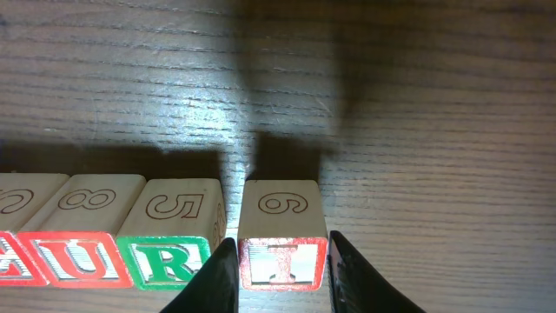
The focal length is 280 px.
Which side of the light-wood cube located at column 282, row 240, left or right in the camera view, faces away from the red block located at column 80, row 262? Right
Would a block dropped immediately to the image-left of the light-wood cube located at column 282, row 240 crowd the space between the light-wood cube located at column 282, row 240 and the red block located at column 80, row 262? Yes
